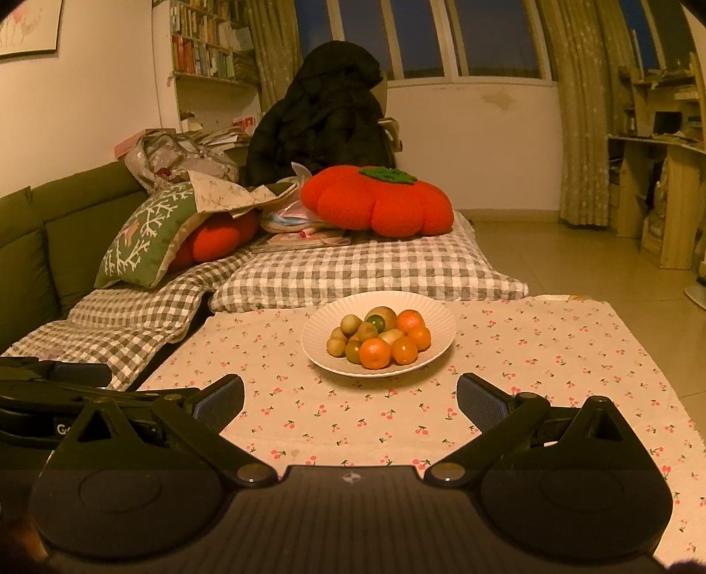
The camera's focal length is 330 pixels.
Tell which is farther away: the surface at (613, 270) or the surface at (485, 304). That's the surface at (613, 270).
Tell which is farther away: the surface at (629, 371) or the surface at (534, 416). That's the surface at (629, 371).
How far is the surface at (176, 116) from the surface at (485, 304) in centimetres? Close to 173 cm.
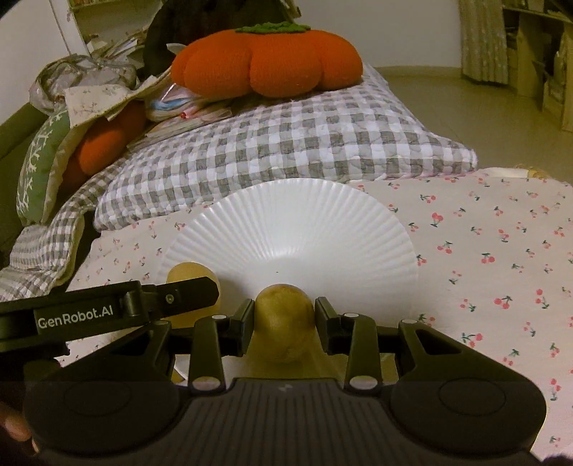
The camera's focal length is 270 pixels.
Tell which is farther away: the surface at (381, 86) or the surface at (230, 299). That's the surface at (381, 86).
Tell which is farther away: the surface at (329, 188) or the surface at (114, 95). That's the surface at (114, 95).
How far is the surface at (329, 188) from the surface at (266, 186) in centimetres? Close to 7 cm.
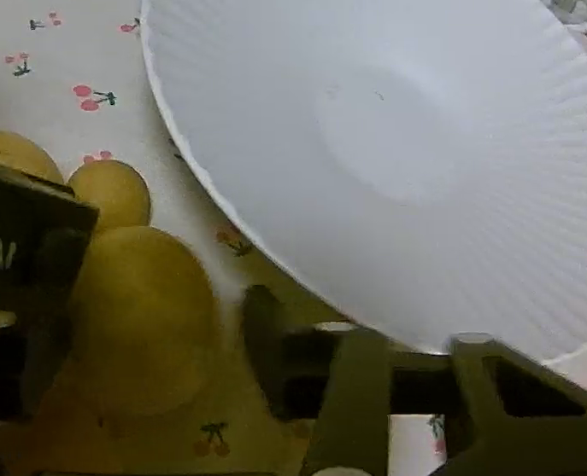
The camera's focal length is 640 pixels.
Tell which is farther away: the surface at (380, 313) or the surface at (436, 203). That's the surface at (436, 203).
Tell which is farther away: the surface at (584, 40) or the surface at (223, 409). That's the surface at (584, 40).
How far is the surface at (584, 40) from the surface at (436, 203) in centimetres? Close to 18 cm.
